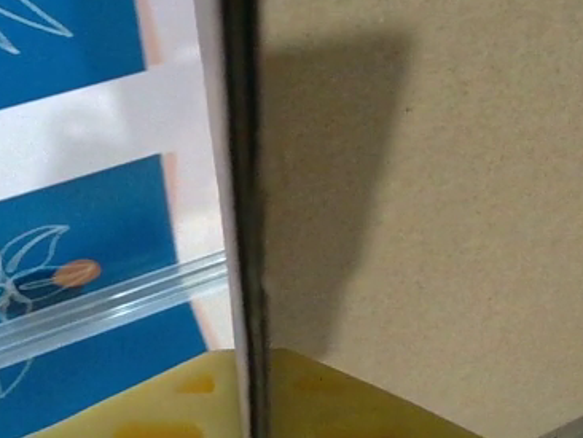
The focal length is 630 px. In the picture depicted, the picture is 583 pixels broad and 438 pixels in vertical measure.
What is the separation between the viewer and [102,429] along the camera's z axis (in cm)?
7.0

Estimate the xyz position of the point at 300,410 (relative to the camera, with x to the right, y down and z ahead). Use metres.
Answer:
(0.001, 0.022, 0.075)

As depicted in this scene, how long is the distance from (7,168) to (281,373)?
1.956 feet

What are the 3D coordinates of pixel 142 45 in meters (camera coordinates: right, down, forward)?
(-0.136, -0.158, 0.552)

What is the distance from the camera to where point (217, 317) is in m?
0.89

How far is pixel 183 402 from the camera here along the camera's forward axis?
0.252 feet

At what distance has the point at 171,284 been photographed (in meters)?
0.90

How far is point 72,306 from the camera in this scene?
2.789ft

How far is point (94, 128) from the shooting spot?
61.0 cm

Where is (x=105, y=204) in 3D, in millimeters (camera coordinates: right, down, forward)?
(-215, -17, 715)

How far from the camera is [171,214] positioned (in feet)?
2.58

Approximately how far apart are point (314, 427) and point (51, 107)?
1.830 ft

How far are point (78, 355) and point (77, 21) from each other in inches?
19.70

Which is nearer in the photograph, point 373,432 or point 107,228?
point 373,432

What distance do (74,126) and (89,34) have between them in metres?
0.11

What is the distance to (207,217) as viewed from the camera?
0.82m

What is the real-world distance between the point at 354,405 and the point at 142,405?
0.99 inches

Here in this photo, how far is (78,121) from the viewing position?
1.954ft
